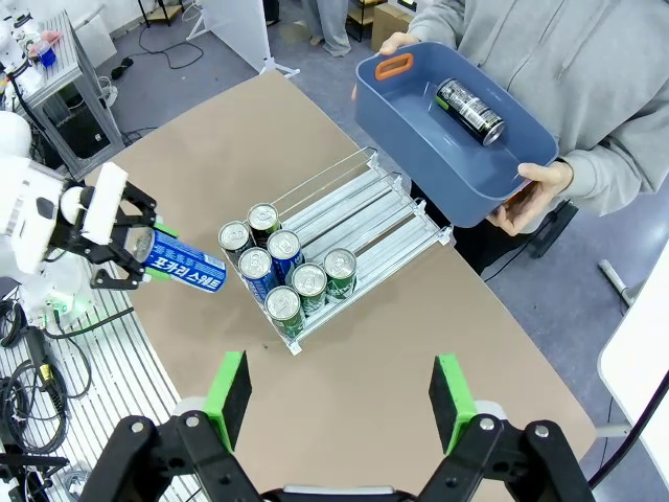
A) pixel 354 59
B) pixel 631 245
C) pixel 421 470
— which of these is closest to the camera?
pixel 421 470

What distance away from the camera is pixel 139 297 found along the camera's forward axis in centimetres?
68.8

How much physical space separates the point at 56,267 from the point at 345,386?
28.43 inches

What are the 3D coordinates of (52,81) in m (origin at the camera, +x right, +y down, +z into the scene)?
(-1.228, -0.782, 1.179)

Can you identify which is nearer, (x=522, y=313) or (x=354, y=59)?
(x=522, y=313)

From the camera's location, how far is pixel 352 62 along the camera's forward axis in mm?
2170

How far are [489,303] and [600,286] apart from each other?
148.3 centimetres

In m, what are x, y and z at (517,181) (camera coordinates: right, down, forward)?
(0.263, -0.112, 0.485)

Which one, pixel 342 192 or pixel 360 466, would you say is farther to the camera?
pixel 342 192

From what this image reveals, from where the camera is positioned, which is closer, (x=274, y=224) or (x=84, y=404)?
(x=274, y=224)

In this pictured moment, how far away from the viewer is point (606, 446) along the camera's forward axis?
1.340 metres

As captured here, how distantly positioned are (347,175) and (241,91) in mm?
392

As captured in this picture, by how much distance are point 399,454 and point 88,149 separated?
6.562 feet

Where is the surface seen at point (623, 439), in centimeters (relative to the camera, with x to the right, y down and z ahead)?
(148.2, 91.9, 134.6)

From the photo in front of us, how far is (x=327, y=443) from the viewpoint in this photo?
1.937ft

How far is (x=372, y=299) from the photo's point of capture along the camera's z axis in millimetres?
691

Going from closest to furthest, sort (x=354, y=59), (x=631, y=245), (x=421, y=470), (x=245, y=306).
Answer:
(x=421, y=470)
(x=245, y=306)
(x=631, y=245)
(x=354, y=59)

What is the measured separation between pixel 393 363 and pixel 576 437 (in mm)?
421

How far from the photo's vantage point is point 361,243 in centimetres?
72.9

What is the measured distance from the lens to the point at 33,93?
3.736 ft

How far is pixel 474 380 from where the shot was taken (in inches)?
24.86

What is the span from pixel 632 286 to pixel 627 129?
1780 mm

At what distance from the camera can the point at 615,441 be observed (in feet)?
4.418
